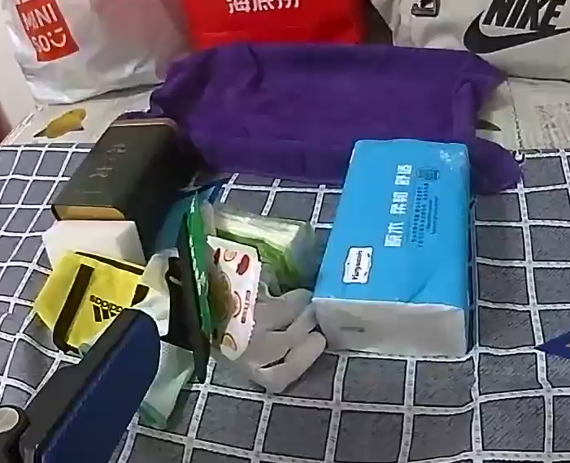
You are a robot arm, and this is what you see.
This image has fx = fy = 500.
Between the pouch @ (91, 294) and the tissue pack @ (400, 245), which is at greater depth?
pouch
Is the surface at (307, 260) less than 0.9 m out from the lens?
yes
Work out how far the towel @ (327, 99) is from the camera's viewpoint. (in metres)
0.537
Please tell me the depth of the surface at (306, 347) as seen from the camera. (in metres)
0.303
How far from the camera would you say the surface at (537, 430) is, in metres?
0.233
Next, the distance between the pouch @ (91, 294) and the surface at (538, 301). (in metres)
0.313
Could you estimate how far the surface at (74, 127) is from the camera, in metres?
0.609
